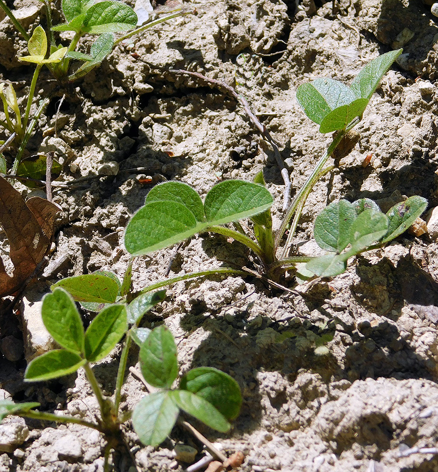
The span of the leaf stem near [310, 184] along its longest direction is 5.9 cm.
